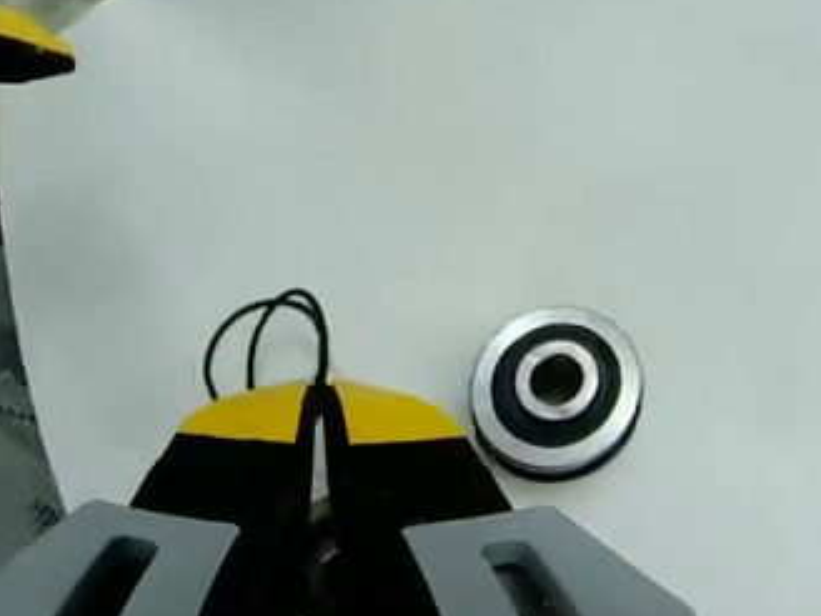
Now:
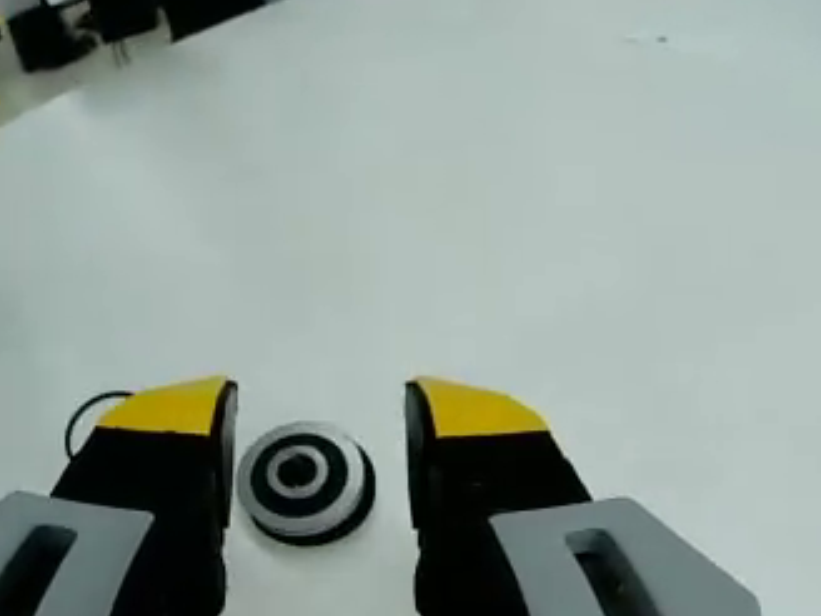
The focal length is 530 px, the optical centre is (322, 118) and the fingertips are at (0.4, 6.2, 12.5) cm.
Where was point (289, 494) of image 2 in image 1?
[545, 413]
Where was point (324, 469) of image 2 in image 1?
[593, 375]
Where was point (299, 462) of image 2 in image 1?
[558, 364]
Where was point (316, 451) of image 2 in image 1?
[579, 349]
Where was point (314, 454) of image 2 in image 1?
[577, 353]
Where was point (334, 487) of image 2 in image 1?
[608, 401]
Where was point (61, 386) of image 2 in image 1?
[177, 311]
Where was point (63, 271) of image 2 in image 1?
[156, 173]
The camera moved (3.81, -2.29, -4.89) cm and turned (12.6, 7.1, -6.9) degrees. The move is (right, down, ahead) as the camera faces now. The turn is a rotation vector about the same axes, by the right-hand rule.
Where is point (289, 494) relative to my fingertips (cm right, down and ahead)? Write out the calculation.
Same point in image 1: (545, 413)
Lens distortion: too large to triangulate
Estimated depth ≈ 13.2 cm
Right of the camera ≈ -1.0 cm
Down from the camera ≈ 11.5 cm
From the fingertips = (right, down, depth) - fingertips = (-1.0, 11.5, 13.2) - (0.4, 6.2, 12.5) = (-1.4, 5.3, 0.7) cm
Is that point where the fingertips would close? no
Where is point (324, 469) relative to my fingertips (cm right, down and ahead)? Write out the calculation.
Same point in image 1: (593, 375)
Lens distortion: too large to triangulate
Estimated depth ≈ 13.8 cm
Right of the camera ≈ 0.1 cm
Down from the camera ≈ 10.9 cm
From the fingertips = (right, down, depth) - fingertips = (0.1, 10.9, 13.8) - (0.4, 6.2, 12.5) = (-0.3, 4.7, 1.3) cm
Is that point where the fingertips would close? no
